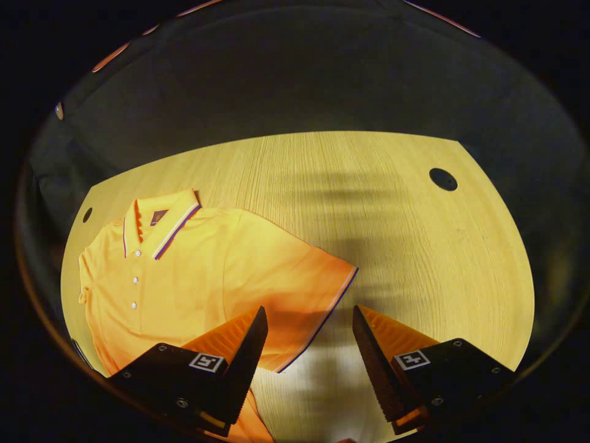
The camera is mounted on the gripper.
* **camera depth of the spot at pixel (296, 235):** 21 cm
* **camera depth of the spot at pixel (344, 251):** 20 cm
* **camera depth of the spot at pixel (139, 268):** 20 cm
